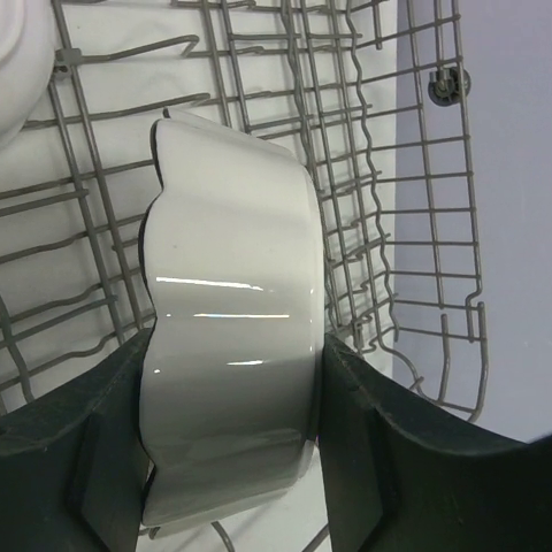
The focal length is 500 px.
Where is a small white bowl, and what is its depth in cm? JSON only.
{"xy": [231, 229], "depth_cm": 12.2}
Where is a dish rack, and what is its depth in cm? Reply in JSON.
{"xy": [404, 309], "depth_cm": 50.0}
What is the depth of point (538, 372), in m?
0.48
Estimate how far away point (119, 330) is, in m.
0.28
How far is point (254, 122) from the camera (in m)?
0.35
